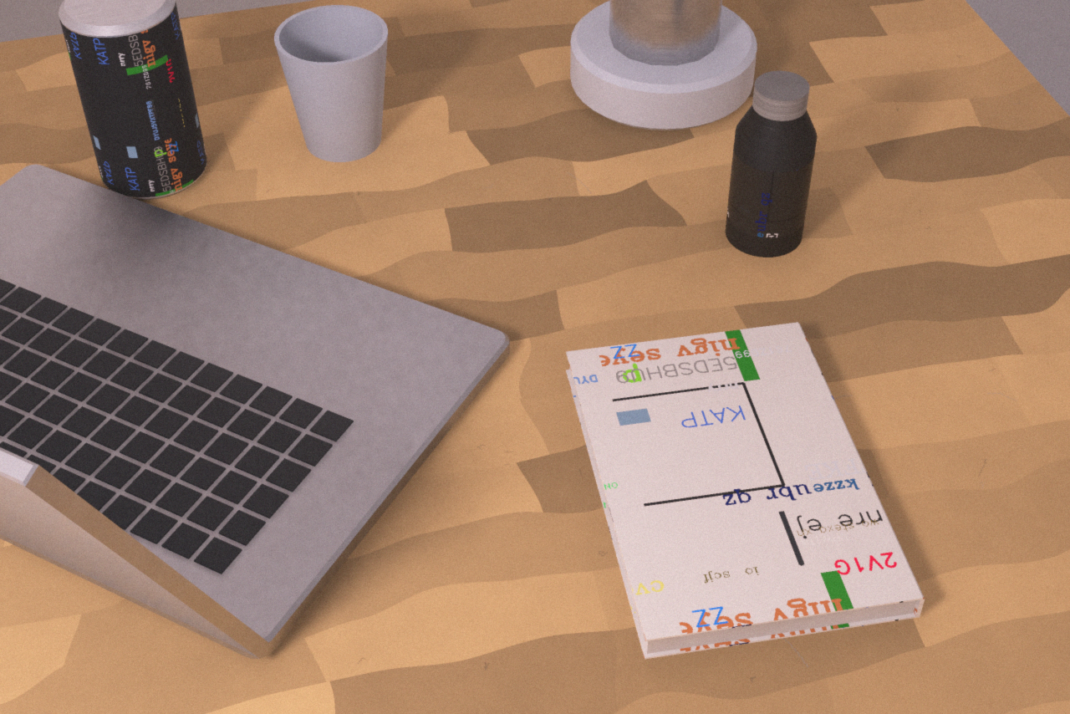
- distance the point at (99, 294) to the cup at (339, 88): 19 centimetres.
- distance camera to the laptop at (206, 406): 76 centimetres.
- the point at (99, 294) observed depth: 83 centimetres.
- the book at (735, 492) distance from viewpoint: 71 centimetres.
